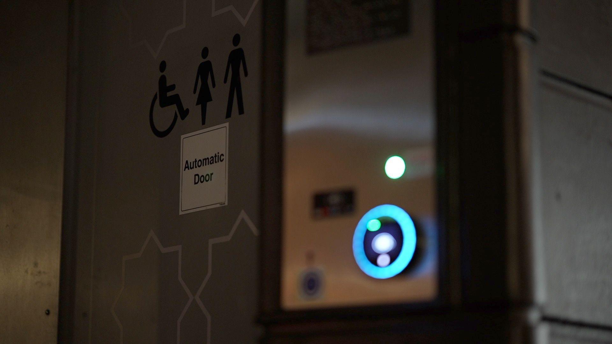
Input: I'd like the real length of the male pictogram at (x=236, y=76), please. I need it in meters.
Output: Estimated 0.11 metres.
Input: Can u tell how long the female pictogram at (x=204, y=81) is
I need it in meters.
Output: Best guess, 0.10 metres.
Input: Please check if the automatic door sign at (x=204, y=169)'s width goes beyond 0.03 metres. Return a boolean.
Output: true
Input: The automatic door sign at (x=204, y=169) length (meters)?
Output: It comes to about 0.11 metres.
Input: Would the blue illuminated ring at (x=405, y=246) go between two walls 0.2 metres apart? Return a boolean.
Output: true
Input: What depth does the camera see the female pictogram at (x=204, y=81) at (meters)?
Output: It's roughly 1.50 metres from the lens.
